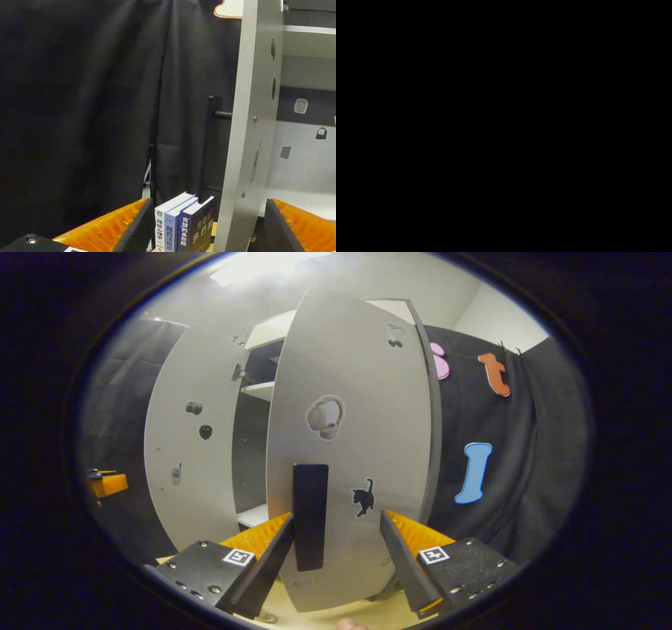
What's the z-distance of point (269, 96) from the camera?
28.6 centimeters
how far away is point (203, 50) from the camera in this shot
77.4 centimeters
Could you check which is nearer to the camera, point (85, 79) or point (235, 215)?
point (235, 215)
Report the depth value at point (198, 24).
76.9 centimeters
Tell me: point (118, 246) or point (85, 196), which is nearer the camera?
point (118, 246)
